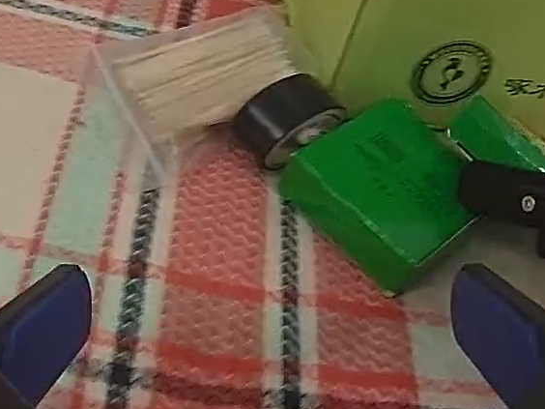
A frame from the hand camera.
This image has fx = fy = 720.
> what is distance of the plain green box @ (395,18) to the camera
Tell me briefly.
Somewhere near 26.1 centimetres.
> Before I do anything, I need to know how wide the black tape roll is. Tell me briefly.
About 2.4 centimetres, judging by the image.
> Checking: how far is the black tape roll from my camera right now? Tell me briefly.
Somewhere near 25.3 centimetres.
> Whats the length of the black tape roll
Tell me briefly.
Probably 3.6 centimetres.
